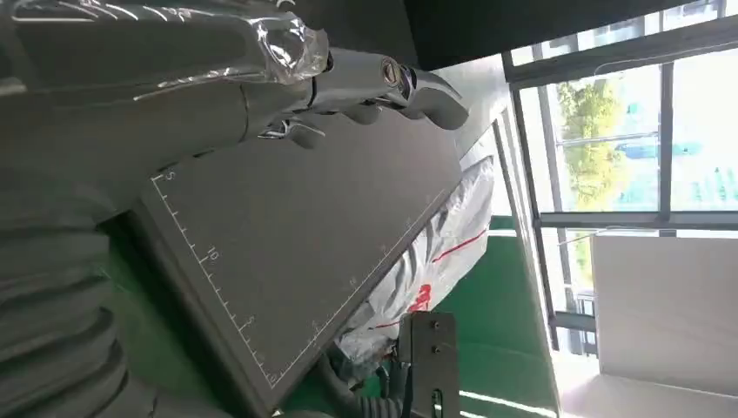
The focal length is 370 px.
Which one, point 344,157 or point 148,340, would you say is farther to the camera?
point 344,157

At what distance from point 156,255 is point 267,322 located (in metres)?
0.086

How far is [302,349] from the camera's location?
274 mm

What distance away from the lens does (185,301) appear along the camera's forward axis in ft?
0.696

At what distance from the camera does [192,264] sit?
211 millimetres

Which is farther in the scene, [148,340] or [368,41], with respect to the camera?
[368,41]

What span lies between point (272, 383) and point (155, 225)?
5.19 inches

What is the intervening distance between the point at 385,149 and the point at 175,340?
22.9cm

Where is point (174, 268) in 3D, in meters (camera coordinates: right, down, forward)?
(-0.111, 0.032, 0.205)

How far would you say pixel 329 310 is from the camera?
297mm

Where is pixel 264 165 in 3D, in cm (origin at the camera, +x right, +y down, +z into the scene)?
(-7.5, -3.0, 25.2)

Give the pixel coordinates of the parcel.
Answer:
(439, 256)

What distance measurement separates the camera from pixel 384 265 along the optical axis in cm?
35.1

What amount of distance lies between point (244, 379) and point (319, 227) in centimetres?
11.6

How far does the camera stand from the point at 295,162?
273mm

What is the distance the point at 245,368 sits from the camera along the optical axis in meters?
0.237

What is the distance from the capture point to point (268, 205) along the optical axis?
25.5 centimetres

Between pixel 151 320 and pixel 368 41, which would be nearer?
pixel 151 320
